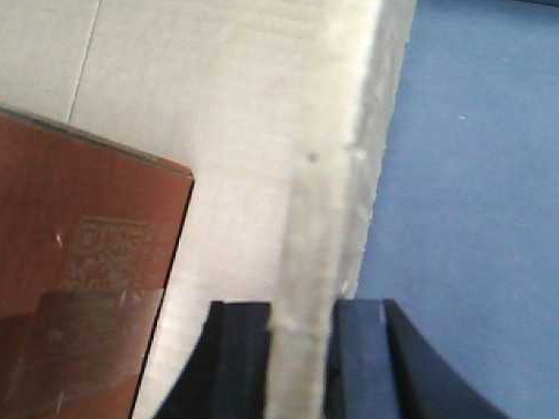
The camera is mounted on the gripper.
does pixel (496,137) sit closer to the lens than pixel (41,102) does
nope
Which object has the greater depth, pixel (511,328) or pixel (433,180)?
pixel (433,180)
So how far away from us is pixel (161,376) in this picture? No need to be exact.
27 centimeters
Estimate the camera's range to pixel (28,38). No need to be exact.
30 centimeters
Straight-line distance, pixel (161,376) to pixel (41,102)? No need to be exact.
15 centimeters
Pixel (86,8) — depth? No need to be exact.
29 centimeters
